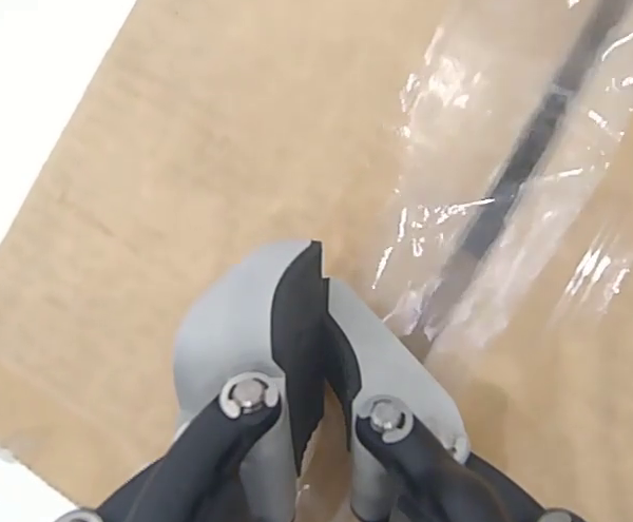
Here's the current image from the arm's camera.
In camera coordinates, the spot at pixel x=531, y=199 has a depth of 12.7 cm.
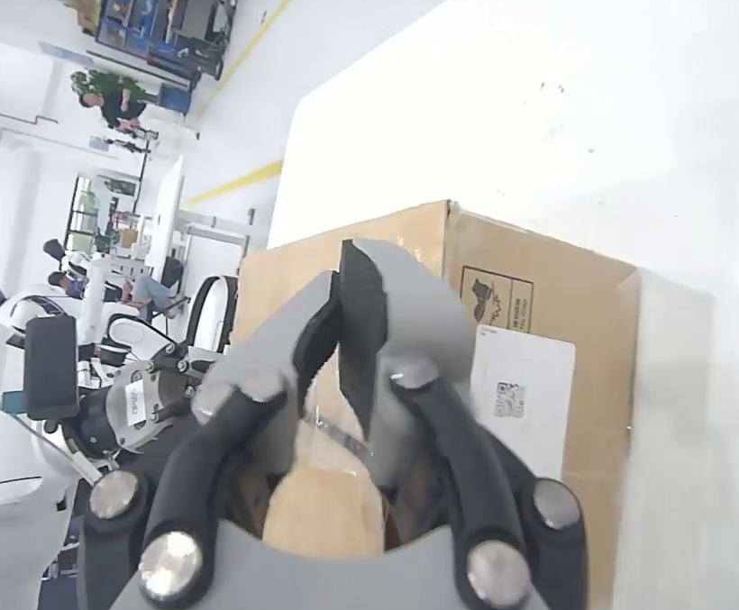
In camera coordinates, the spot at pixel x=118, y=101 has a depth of 521.3 cm.
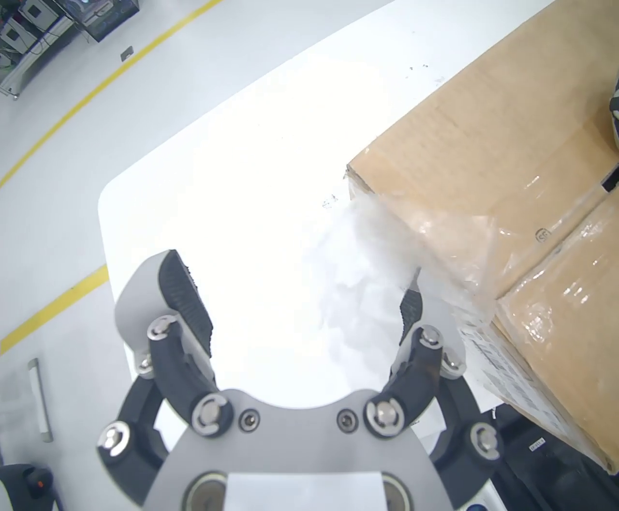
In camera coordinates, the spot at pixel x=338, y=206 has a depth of 33.0 cm.
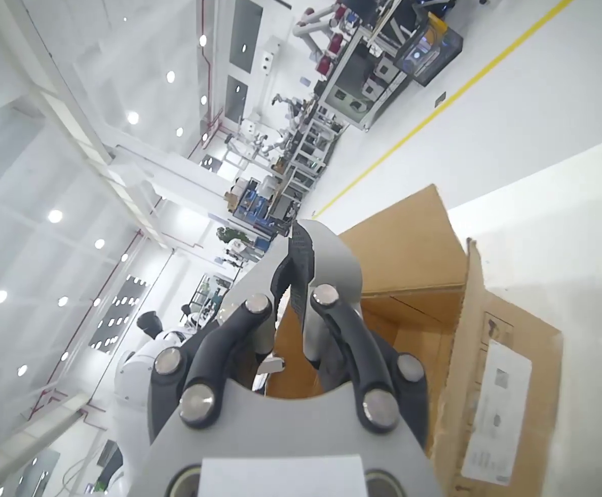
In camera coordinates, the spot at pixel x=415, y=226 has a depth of 30.3 cm.
